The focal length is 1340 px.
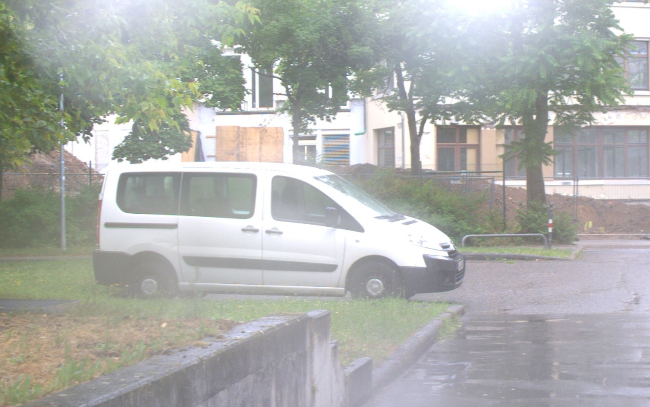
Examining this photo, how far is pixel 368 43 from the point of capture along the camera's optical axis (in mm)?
34420

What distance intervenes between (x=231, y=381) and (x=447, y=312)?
8977 mm

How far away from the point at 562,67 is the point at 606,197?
3279cm

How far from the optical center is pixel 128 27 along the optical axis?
950cm

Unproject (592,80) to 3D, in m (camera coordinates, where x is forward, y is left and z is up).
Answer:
(31.19, -6.23, 2.86)

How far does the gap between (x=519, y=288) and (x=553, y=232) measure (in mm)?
13881

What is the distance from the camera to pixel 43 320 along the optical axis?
8314 millimetres

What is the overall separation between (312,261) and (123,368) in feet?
36.3

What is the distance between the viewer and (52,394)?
511 centimetres

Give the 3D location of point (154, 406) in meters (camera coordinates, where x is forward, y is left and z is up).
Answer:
(5.23, 0.67, -0.78)

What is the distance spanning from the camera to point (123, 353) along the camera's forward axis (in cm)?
619

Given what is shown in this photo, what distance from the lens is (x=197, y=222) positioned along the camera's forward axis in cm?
1732

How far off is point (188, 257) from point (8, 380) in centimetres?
1196

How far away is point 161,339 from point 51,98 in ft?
12.4

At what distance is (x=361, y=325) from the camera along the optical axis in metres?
13.5

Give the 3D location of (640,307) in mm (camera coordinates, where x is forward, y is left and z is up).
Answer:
(16888, -3992, -1307)

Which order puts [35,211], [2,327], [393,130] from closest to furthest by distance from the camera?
[2,327] → [35,211] → [393,130]

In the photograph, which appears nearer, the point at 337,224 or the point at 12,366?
the point at 12,366

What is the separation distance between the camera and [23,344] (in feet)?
22.2

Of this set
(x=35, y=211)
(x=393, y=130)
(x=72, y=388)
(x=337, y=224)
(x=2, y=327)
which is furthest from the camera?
(x=393, y=130)

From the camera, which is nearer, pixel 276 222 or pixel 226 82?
pixel 276 222

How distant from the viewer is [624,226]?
166 ft
